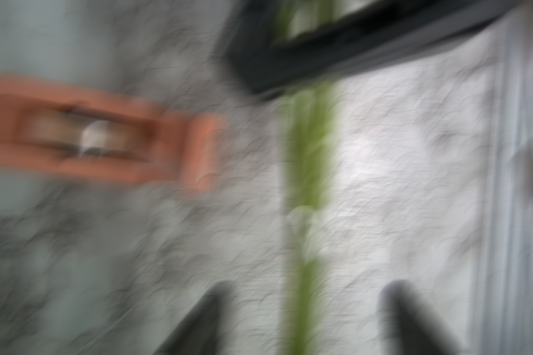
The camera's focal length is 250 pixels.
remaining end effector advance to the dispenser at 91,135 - 5.3cm
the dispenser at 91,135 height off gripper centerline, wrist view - up by 4.0cm
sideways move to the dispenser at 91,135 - left by 10.5cm
